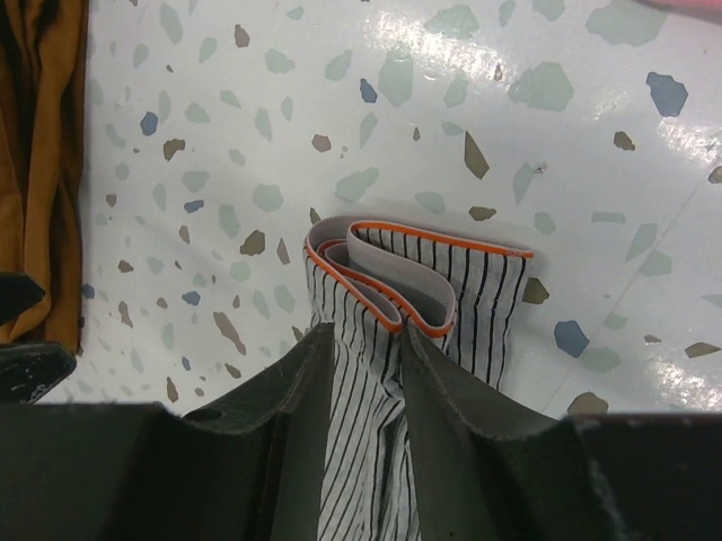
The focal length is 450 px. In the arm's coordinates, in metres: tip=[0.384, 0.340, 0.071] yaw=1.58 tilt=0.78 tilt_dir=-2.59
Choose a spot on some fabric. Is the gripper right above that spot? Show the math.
Fabric: pixel (381, 276)
Where the gripper would land: (375, 324)
Error right in the image ≈ -0.009 m
Error up in the image ≈ 0.012 m
Image right, in the arm's axes = (cos(yaw), sin(yaw)) = (cos(1.58), sin(1.58)) = (-0.009, 1.000)
Image up, in the arm's axes = (-sin(yaw), cos(yaw)) = (-1.000, -0.009)
Move = error right × image right + error up × image up = -0.009 × (-0.009, 1.000) + 0.012 × (-1.000, -0.009) = (-0.012, -0.009) m
New position = tip + move = (0.384, 0.340) + (-0.012, -0.009) = (0.372, 0.331) m
Distance to move = √((-0.012)² + (-0.009)²) = 0.015 m
Lined up (within 0.02 m)? 0.015 < 0.02, so yes
